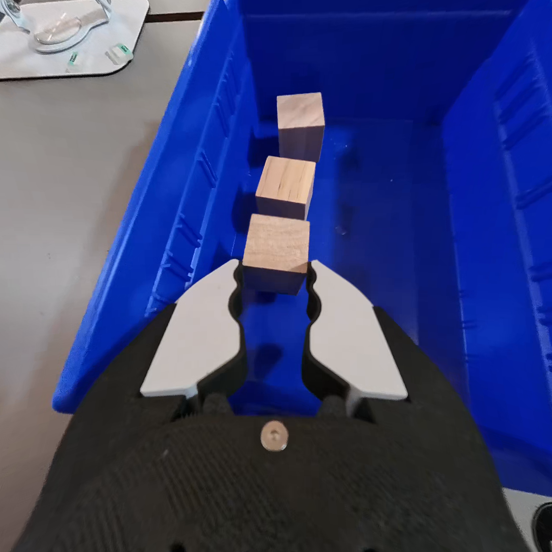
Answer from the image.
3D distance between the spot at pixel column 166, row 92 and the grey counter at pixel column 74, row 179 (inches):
5.8
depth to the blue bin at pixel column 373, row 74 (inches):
8.0
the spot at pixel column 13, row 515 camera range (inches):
6.1
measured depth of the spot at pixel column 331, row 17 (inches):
6.9
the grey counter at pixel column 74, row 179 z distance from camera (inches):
9.6
